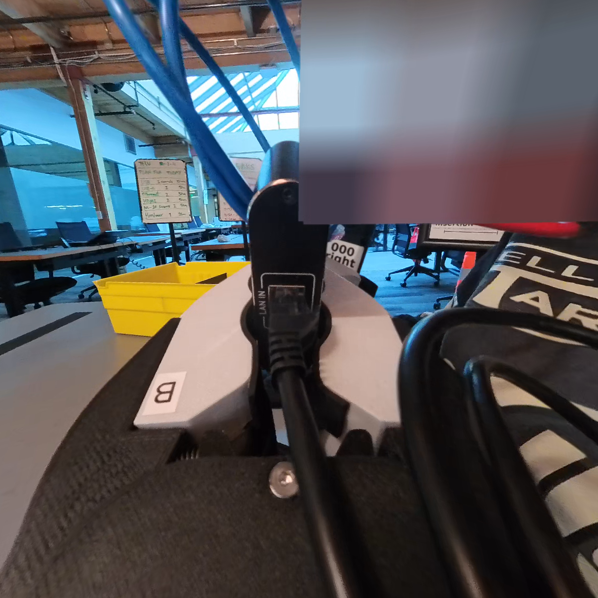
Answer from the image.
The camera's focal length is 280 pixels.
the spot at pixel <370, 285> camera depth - 0.24 m
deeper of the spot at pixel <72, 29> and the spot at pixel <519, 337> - the spot at pixel <72, 29>
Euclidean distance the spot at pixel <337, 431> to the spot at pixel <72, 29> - 5.64 m
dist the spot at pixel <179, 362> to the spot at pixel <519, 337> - 0.22 m
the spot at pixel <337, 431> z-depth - 0.08 m
